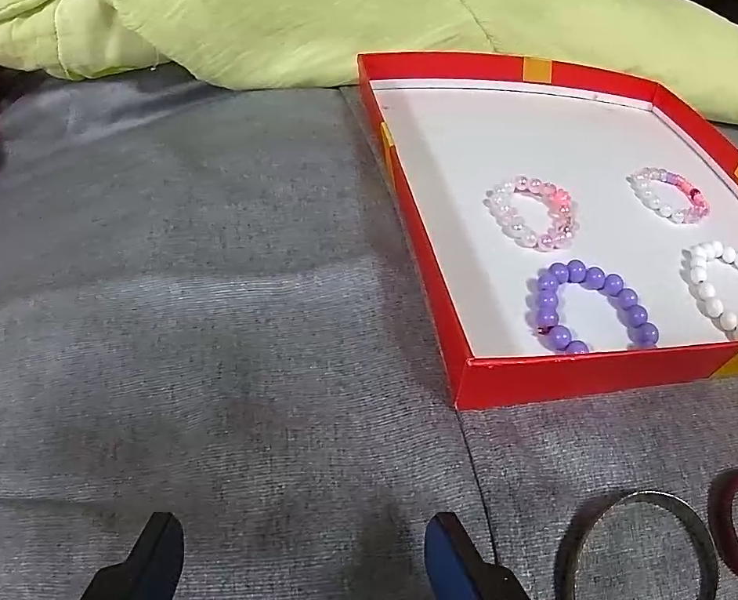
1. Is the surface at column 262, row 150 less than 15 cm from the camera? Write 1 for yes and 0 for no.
0
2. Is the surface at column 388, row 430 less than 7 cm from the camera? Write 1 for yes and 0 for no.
0
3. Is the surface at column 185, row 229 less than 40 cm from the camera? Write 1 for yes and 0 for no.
1
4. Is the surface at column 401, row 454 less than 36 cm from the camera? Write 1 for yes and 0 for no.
1
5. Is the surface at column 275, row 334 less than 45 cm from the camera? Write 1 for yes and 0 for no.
1
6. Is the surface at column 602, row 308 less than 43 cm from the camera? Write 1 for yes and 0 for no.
1
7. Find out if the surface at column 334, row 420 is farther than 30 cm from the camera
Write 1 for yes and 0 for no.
0
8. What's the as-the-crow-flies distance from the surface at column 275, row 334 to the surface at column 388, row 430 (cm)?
around 6.1 cm
